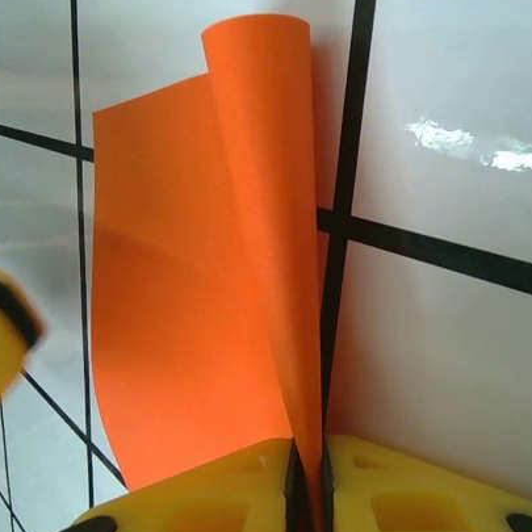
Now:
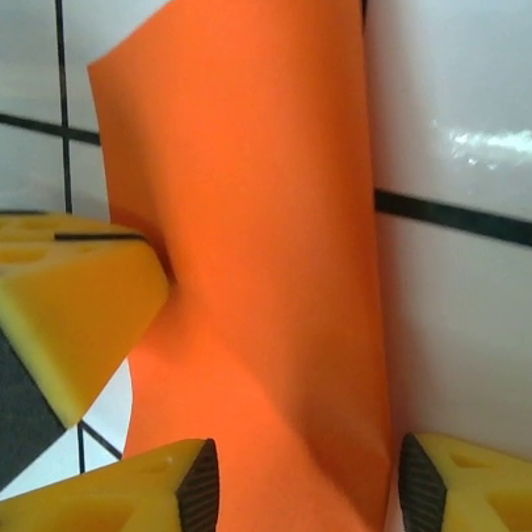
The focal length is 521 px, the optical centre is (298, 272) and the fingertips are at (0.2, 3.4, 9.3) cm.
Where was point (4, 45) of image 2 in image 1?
[27, 61]
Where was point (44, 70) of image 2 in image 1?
[63, 85]
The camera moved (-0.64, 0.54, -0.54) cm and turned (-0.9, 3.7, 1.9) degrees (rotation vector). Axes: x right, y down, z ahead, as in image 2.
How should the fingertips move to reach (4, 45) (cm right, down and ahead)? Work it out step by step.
Same point in image 1: (27, 61)
Lens distortion: small
With the camera's turn undone = (27, 61) rotated by (0.9, -3.7, -1.9) degrees = (-27, 53)
Parallax in x = -27 - 4 = -31 px
Pixels from centre = -27 - 298 = -325 px
Depth = (focal length · move right - pixels from centre · move ahead) / parallax = (521 · (-0.64) - (-325) · (-0.54)) / (-31) = (-333.44 - 175.5) / (-31) = -508.94 / (-31) = 16.4 cm
Right of the camera ≈ -9.4 cm
Down from the camera ≈ -7.2 cm
Offset = (right, down, depth) - fingertips = (-9.4, -7.2, 16.4) - (0.2, 3.4, 9.3) = (-9.6, -10.6, 7.1) cm
Between the fingers? no
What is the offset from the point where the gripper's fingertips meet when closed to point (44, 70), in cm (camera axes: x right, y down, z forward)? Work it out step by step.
Same point in image 1: (63, 85)
Lens distortion: small
With the camera's turn undone = (63, 85) rotated by (0.9, -3.7, -1.9) degrees = (13, 78)
Parallax in x = 13 - 44 = -31 px
Pixels from centre = 13 - 298 = -285 px
Depth = (focal length · move right - pixels from centre · move ahead) / parallax = (521 · (-0.64) - (-285) · (-0.54)) / (-31) = (-333.44 - 153.9) / (-31) = -487.34 / (-31) = 15.7 cm
Right of the camera ≈ -7.8 cm
Down from the camera ≈ -6.2 cm
Offset = (right, down, depth) - fingertips = (-7.8, -6.2, 15.7) - (0.2, 3.4, 9.3) = (-8.0, -9.6, 6.4) cm
Between the fingers? no
